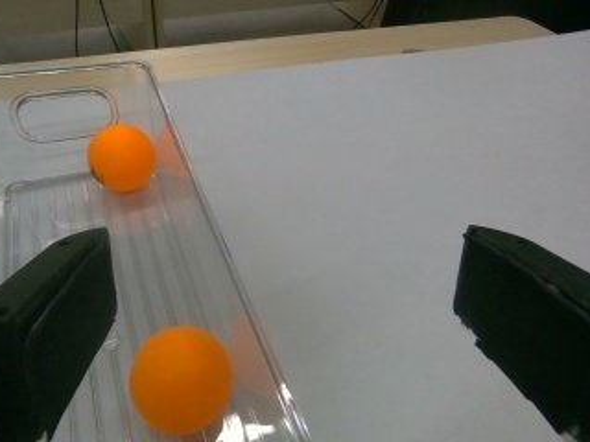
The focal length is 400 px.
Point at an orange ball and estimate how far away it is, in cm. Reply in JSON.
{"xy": [181, 382], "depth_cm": 14.7}
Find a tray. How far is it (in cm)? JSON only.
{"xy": [13, 194], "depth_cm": 24.5}
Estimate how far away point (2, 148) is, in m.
0.233
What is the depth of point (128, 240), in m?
0.231
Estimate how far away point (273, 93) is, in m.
0.348
